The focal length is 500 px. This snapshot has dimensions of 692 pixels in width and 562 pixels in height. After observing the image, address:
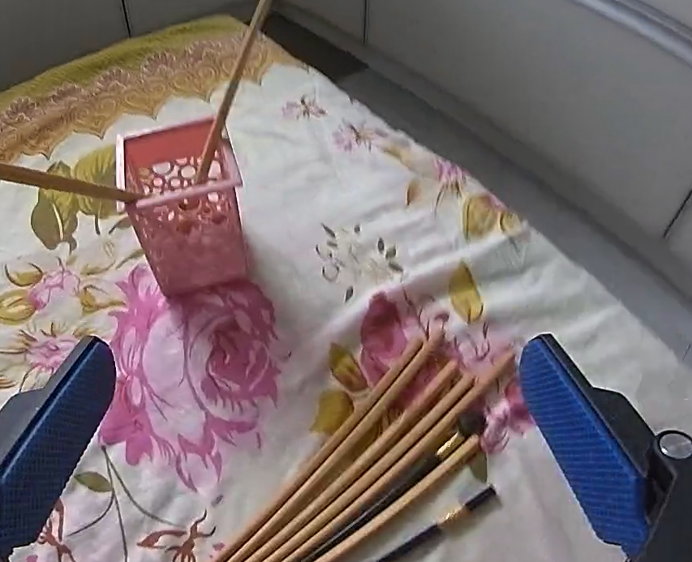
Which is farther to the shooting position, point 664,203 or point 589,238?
point 589,238

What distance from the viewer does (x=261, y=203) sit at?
1.356 feet

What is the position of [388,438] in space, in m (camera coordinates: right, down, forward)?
(0.027, 0.097, 0.296)

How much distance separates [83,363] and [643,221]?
0.815 metres

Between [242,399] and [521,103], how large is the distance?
700 millimetres

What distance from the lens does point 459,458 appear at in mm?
286

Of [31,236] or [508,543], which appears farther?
[31,236]

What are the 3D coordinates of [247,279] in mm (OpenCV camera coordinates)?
(-73, -1, 368)

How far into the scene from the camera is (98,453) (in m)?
0.280

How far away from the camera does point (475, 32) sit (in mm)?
764

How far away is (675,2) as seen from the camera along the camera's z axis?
1.522 feet

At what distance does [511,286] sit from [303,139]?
0.780 feet

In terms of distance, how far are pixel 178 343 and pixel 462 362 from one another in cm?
19.3

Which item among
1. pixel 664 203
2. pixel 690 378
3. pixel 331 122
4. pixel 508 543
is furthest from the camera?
pixel 664 203

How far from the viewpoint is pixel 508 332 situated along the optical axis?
1.126ft

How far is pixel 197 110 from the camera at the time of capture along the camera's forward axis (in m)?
0.485

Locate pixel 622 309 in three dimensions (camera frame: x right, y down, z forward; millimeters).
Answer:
(217, 29, 351)

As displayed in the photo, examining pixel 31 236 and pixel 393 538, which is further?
pixel 31 236

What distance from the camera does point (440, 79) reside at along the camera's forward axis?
0.898 m

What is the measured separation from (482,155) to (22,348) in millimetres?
852

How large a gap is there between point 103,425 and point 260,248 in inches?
7.05

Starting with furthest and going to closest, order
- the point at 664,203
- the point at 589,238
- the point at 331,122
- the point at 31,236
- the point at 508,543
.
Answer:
the point at 589,238
the point at 664,203
the point at 331,122
the point at 31,236
the point at 508,543

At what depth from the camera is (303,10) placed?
113.9 cm
